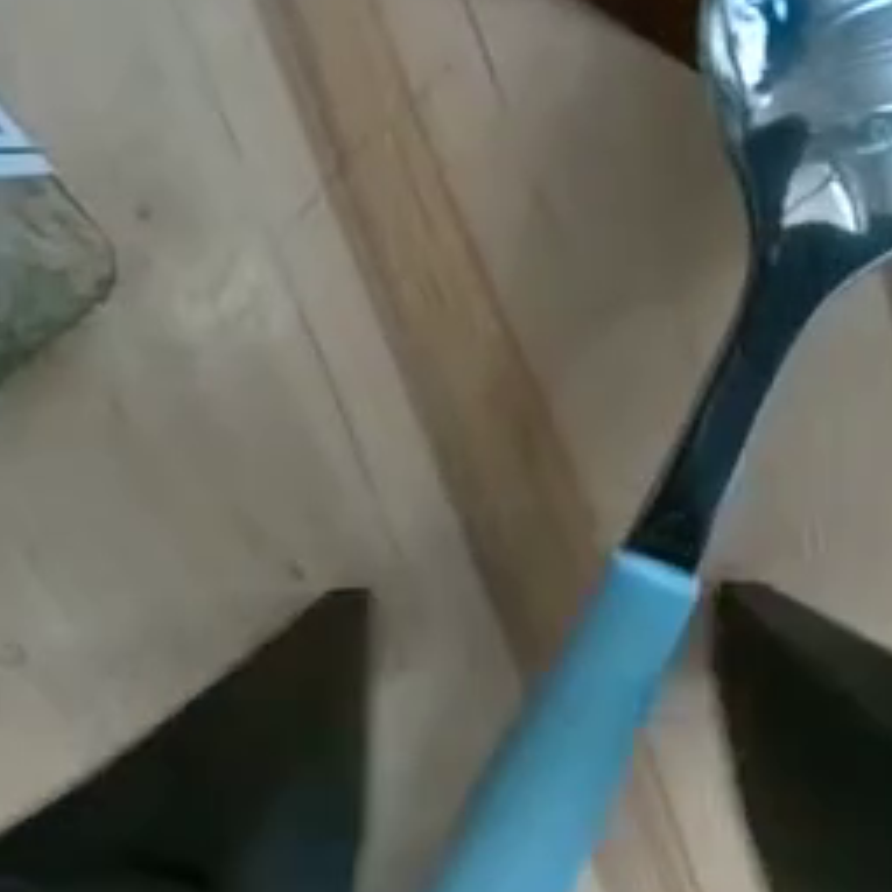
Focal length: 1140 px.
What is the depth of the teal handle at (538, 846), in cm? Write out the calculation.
Physical size ≈ 1.0 cm
Edges: (466, 809), (581, 868)
Size in pixels = √((581 - 466)² + (868 - 809)²) = 129 px
Distance = focal length × physical size / size in pixels = 1140 × 1.0 / 129 = 8.8 cm
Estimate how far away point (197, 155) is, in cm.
9.4
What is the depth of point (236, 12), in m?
0.09
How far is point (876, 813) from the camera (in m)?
0.07
